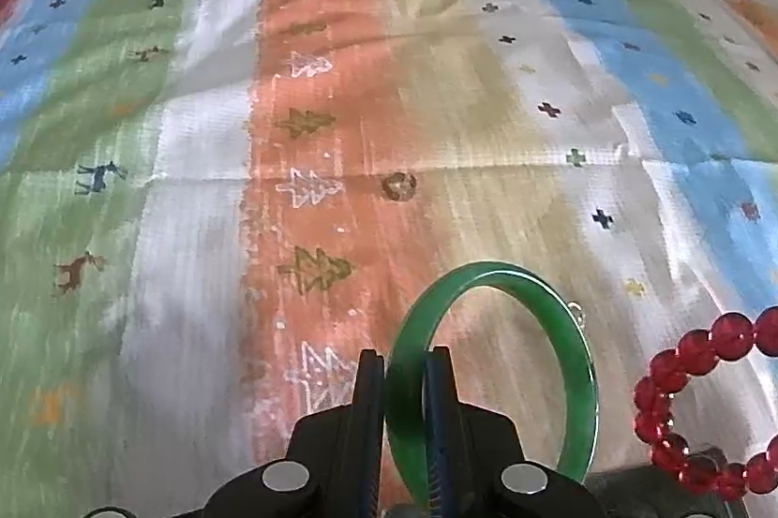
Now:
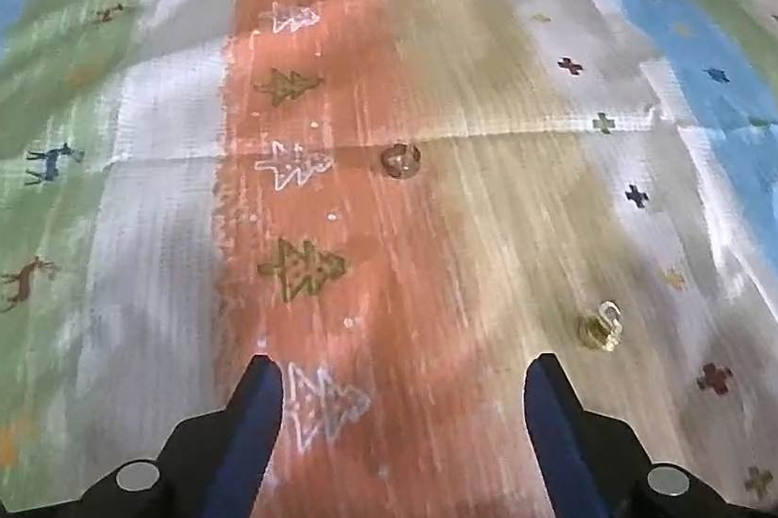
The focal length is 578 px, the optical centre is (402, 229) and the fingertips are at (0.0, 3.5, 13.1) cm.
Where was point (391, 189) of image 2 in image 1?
[391, 209]
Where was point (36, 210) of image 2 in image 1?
[85, 215]
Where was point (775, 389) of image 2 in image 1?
[727, 383]
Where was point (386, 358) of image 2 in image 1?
[383, 342]
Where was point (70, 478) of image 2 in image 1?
[110, 434]
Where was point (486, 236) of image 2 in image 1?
[470, 250]
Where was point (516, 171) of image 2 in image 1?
[497, 198]
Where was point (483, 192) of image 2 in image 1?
[468, 214]
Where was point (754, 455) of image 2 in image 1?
[707, 439]
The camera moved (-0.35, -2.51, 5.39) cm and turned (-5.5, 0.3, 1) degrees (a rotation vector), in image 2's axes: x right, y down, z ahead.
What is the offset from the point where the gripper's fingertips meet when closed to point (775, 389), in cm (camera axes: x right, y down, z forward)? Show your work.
Same point in image 1: (727, 383)
Lens distortion: too large to triangulate
Depth by eye: about 24.2 cm
Right of the camera: about 19.1 cm
Down from the camera: about 8.2 cm
From the fingertips = (right, down, depth) - fingertips = (19.1, 8.2, 24.2) - (0.0, 3.5, 13.1) = (19.1, 4.7, 11.1) cm
Between the fingers? no
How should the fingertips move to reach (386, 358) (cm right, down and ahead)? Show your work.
Same point in image 1: (383, 342)
Lens distortion: small
With the camera's turn undone = (383, 342) rotated by (5.5, -0.3, -1) degrees = (382, 286)
Parallax in y = 286 - 358 = -72 px
Pixels from centre = 286 - 229 = 57 px
Depth = (focal length * move down - pixels from centre * move ahead) / parallax = (578 * (-2.51) - 57 * 5.39) / (-72) = (-1450.78 - 307.23) / (-72) = -1758.01 / (-72) = 24.4 cm
Right of the camera = (x - centre x) * depth / focal length = (386 - 402) * 24.4 / 578 = -0.7 cm
Down from the camera = (y - centre y) * depth / focal length = (358 - 229) * 24.4 / 578 = 5.4 cm
From the fingertips = (right, down, depth) - fingertips = (-0.7, 5.4, 24.4) - (0.0, 3.5, 13.1) = (-0.7, 1.9, 11.3) cm
Between the fingers? no
